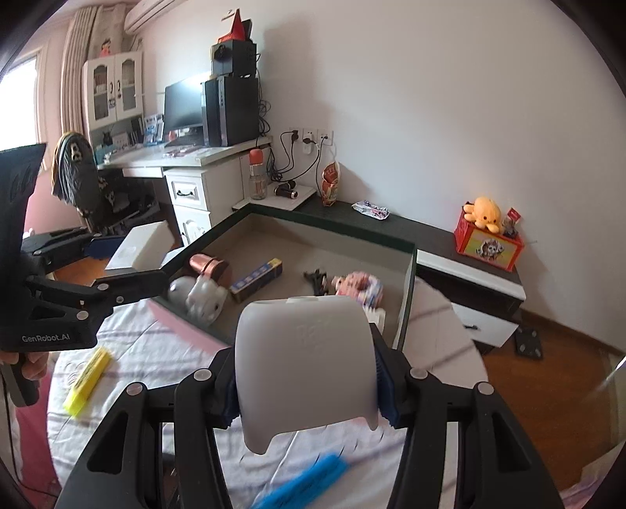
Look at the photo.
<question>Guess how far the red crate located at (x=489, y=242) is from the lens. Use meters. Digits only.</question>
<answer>0.853</answer>
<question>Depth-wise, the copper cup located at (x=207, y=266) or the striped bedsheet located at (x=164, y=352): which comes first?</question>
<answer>striped bedsheet</answer>
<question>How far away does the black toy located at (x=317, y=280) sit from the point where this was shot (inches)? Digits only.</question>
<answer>12.2</answer>
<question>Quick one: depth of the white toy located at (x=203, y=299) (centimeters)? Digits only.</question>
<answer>23.8</answer>
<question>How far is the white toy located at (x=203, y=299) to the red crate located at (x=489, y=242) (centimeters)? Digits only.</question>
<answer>111.6</answer>
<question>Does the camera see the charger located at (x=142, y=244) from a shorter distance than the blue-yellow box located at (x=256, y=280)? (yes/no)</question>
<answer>Yes.</answer>
